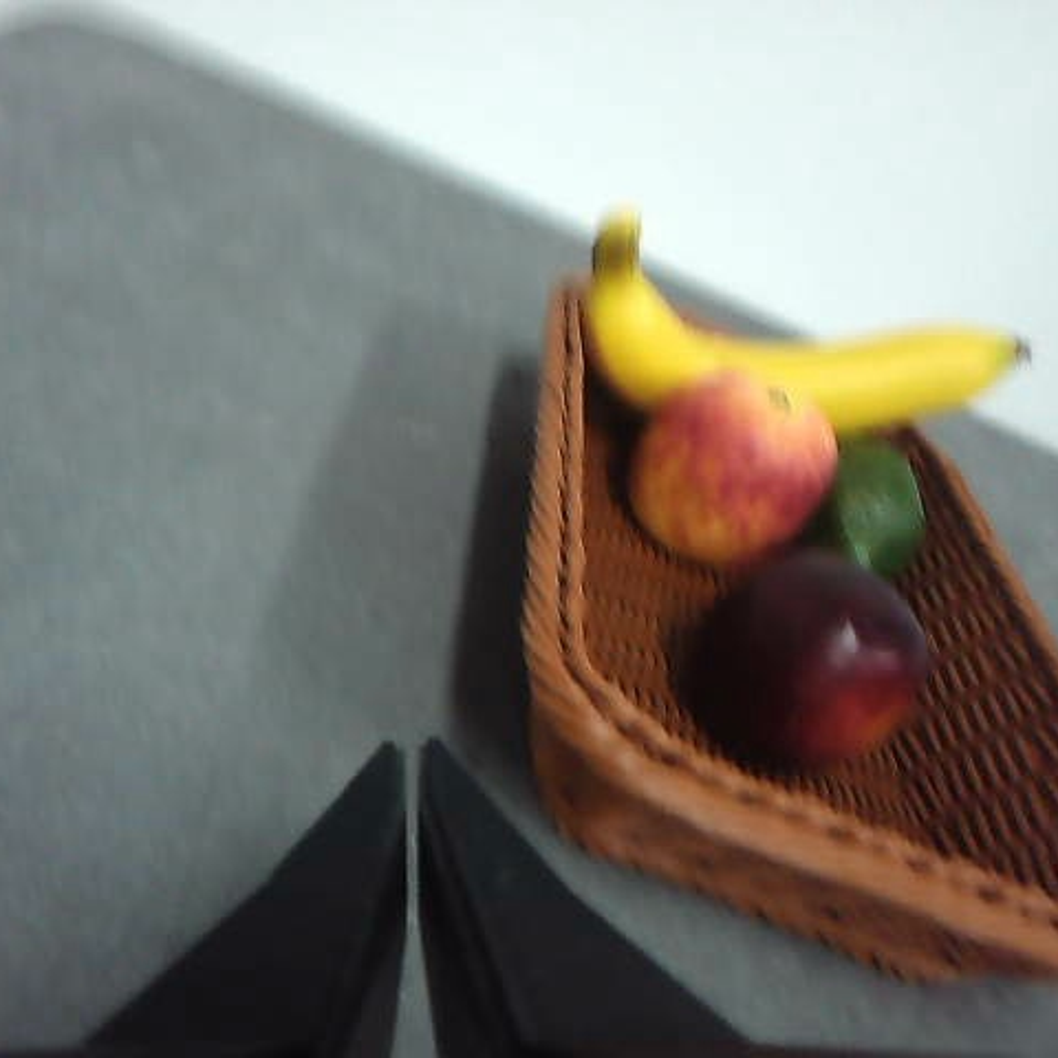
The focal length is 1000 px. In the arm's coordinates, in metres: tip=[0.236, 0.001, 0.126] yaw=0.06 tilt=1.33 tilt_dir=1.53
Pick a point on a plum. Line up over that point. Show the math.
Plum: pixel (812, 653)
Where the gripper would land: below the picture
Offset right in the picture: about 0.134 m
Offset up in the picture: about 0.120 m
Picture right, in the arm's axes = (cos(yaw), sin(yaw)) = (cos(0.06), sin(0.06)) = (0.998, 0.060)
Picture up, in the arm's axes = (-sin(yaw), cos(yaw)) = (-0.060, 0.998)
Move = offset right * picture right + offset up * picture up = 0.134 * (0.998, 0.060) + 0.120 * (-0.060, 0.998) = (0.127, 0.128) m
Target = tip + move = (0.236, 0.001) + (0.127, 0.128) = (0.363, 0.129) m
Distance to move = sqrt(0.127^2 + 0.128^2) = 0.180 m
Lined up to begin with (within 0.02 m)? 0.180 >= 0.02, so no
